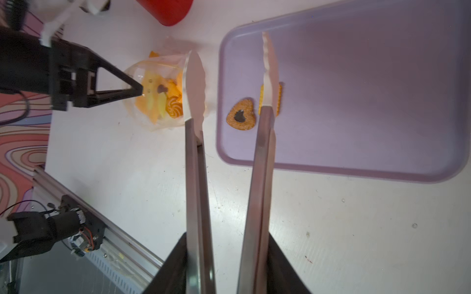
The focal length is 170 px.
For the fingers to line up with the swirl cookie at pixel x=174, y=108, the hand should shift 4.6 inches left.
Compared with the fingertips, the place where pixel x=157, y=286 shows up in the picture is lower.
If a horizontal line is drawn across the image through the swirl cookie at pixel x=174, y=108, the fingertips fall below it.
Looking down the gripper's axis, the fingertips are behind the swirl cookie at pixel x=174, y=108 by 10.9 inches.
